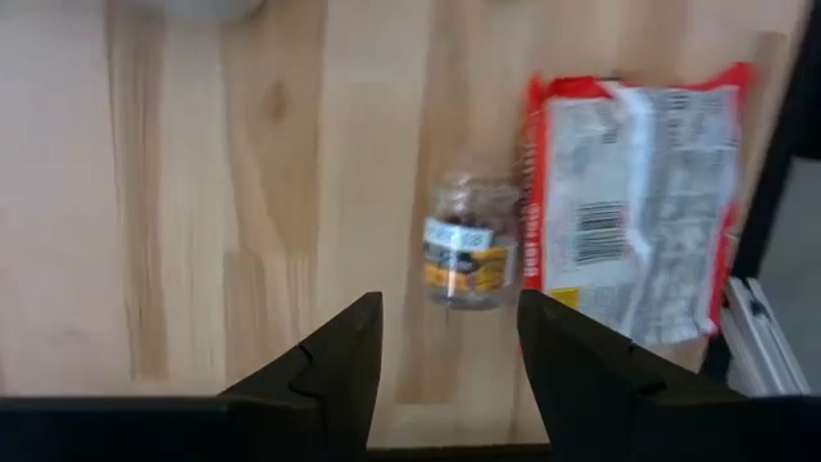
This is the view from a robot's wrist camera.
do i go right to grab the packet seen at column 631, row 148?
yep
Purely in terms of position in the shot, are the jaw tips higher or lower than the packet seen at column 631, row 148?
lower
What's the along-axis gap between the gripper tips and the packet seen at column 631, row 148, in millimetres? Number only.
79
